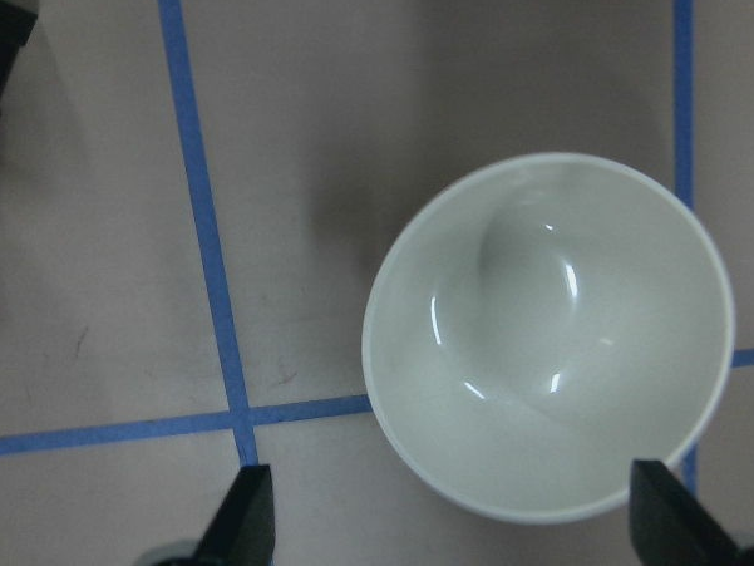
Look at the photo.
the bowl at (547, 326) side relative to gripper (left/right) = right
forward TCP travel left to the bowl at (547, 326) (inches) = 6
